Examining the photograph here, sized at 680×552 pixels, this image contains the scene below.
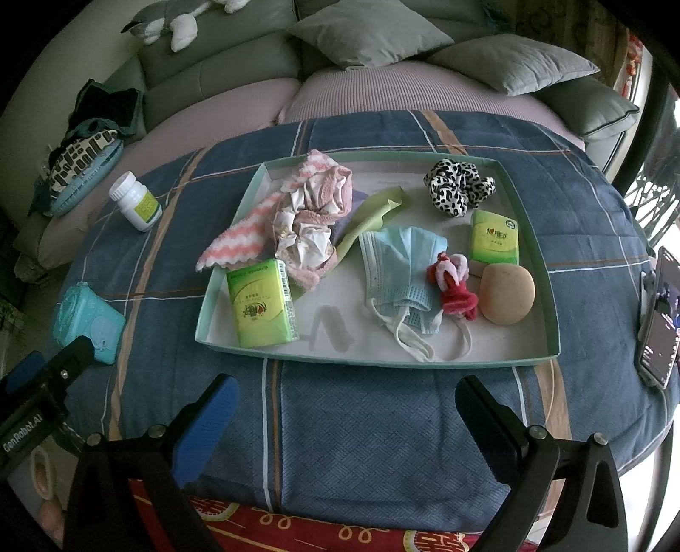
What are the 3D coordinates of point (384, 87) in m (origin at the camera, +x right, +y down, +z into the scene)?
(0.091, -0.481, 0.444)

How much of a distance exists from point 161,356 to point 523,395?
13.21 inches

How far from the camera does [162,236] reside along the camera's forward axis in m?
0.30

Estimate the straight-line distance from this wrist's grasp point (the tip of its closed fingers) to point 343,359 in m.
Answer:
0.05

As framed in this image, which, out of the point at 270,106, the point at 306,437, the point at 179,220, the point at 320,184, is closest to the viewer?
the point at 306,437

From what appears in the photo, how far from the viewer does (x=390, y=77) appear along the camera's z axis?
0.47 m

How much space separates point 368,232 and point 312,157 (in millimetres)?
121

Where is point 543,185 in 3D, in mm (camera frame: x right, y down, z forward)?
(258, -148, 242)

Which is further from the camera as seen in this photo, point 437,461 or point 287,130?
point 287,130

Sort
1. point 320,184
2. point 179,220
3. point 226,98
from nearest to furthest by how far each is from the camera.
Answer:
1. point 320,184
2. point 179,220
3. point 226,98

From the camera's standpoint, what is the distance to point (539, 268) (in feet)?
0.60

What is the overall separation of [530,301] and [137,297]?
42.9 centimetres

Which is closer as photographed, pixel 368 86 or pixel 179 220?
pixel 179 220

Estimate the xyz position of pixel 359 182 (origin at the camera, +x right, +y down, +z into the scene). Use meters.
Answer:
(0.017, -0.136, 0.281)

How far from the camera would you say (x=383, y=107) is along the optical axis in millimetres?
405

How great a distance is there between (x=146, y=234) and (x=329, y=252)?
1.075 ft

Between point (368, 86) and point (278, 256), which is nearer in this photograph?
point (278, 256)

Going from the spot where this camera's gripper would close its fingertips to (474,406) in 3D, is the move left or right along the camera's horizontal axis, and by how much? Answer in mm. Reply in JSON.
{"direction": "right", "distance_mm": 49}

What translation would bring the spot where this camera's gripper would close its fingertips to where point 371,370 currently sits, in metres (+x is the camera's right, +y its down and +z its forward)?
(0.019, 0.016, 0.060)

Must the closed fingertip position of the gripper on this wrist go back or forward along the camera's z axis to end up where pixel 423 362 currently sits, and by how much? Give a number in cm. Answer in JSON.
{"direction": "forward", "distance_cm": 3.8}

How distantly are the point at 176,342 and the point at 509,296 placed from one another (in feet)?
1.00

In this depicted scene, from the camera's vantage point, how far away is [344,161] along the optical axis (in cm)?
27.9

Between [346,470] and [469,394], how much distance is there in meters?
0.12

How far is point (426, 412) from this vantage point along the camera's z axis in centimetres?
16.9

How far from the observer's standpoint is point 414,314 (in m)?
0.19

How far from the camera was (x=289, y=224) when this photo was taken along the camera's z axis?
0.20 m

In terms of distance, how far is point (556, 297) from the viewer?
18.5cm
